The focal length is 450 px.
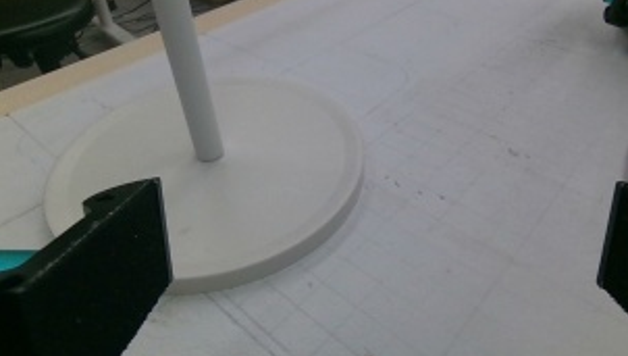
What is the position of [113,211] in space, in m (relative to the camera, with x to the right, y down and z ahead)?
(-0.033, 0.006, 0.077)

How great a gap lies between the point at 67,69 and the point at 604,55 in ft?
1.706

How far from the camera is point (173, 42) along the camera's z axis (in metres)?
0.256

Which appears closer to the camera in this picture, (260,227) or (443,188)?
(260,227)

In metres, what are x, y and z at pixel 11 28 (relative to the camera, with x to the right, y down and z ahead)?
(-0.675, -0.335, 1.038)

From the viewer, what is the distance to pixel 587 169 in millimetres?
300

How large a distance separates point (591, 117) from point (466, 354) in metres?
0.241

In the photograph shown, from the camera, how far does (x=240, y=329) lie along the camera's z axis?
22.6 centimetres

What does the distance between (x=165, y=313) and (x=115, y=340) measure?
0.565 ft

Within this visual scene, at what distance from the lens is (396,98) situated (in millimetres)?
377

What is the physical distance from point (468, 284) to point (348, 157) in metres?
0.114

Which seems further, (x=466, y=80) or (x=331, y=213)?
(x=466, y=80)

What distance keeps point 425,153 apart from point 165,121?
7.70 inches

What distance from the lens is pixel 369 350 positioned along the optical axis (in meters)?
0.214

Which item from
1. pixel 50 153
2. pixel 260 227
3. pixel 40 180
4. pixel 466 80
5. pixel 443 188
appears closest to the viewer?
pixel 260 227

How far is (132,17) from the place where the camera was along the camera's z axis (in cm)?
210.0

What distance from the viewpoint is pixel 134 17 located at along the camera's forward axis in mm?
2099

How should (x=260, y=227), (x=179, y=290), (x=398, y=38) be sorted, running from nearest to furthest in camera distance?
1. (x=179, y=290)
2. (x=260, y=227)
3. (x=398, y=38)

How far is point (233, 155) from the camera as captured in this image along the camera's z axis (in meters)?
0.313

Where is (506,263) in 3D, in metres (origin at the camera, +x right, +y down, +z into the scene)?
(0.107, 0.048, 0.246)

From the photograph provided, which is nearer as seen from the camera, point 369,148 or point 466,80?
point 369,148

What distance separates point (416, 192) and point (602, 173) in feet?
0.426

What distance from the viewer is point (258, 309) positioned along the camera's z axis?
23.4 cm
